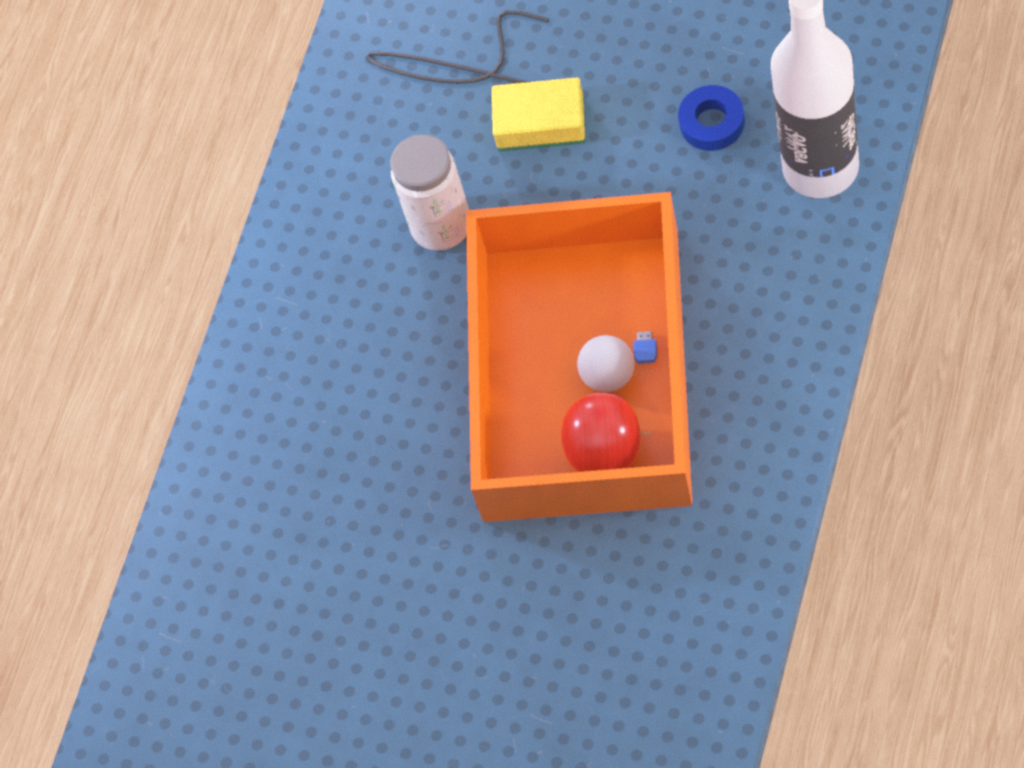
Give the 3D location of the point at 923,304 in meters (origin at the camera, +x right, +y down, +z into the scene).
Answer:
(0.548, -0.106, 3.864)

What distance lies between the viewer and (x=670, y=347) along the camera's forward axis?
2.739 metres

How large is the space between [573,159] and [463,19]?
212 millimetres

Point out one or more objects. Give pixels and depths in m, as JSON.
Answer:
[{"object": "ball", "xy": [605, 363], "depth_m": 2.764}]

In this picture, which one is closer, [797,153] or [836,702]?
[797,153]

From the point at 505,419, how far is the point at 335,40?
0.489 metres

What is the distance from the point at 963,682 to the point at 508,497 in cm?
109.9

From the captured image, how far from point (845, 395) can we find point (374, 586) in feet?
1.589

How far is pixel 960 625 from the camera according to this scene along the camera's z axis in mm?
3657

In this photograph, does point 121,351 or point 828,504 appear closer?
point 828,504

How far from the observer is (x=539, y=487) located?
8.860 ft

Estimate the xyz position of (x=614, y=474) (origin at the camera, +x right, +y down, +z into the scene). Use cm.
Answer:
(9.5, 8.4, 268.8)

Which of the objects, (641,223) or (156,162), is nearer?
(641,223)

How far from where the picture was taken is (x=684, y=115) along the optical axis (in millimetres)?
2915

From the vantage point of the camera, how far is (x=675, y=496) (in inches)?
107.29

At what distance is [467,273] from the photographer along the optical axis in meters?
2.805

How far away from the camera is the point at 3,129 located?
4198mm

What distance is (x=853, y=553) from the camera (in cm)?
372.0
